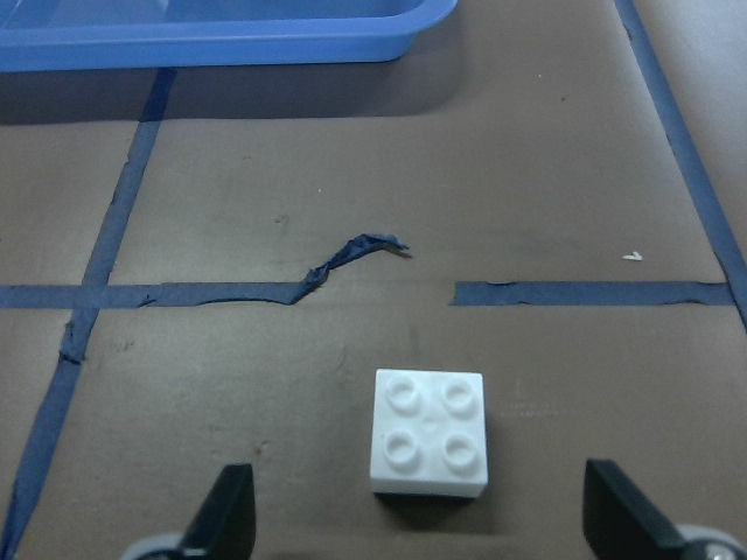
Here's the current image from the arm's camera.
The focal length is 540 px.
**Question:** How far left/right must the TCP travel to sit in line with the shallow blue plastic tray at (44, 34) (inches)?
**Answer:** left 6.3

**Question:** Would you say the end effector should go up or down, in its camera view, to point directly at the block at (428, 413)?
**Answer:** up

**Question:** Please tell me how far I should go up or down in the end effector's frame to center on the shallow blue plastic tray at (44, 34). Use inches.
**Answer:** up 6.3

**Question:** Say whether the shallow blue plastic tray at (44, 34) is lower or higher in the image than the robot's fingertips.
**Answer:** Higher.

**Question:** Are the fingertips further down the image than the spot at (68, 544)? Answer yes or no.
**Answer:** No.

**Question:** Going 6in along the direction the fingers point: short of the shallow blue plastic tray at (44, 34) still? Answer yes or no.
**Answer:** No.

